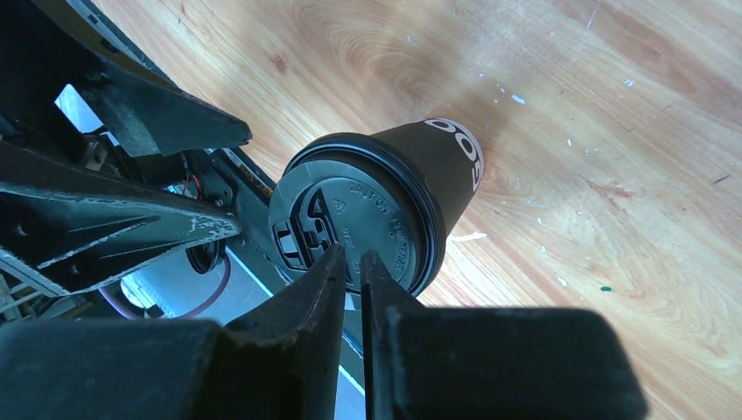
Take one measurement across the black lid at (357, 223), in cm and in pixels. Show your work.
Physical size ≈ 7.5 cm
Endpoints: (274, 193), (425, 248)
Size in pixels = √((425 − 274)² + (248 − 193)²) = 161 px
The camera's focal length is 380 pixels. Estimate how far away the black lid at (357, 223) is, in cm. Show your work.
Distance from the camera = focal length × physical size ÷ size in pixels = 380 × 7.5 ÷ 161 = 17.7 cm
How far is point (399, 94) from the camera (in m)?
0.27
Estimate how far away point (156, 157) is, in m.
0.42
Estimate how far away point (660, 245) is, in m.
0.21
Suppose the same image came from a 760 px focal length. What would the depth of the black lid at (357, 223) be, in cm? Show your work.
Distance from the camera = focal length × physical size ÷ size in pixels = 760 × 7.5 ÷ 161 = 35.4 cm
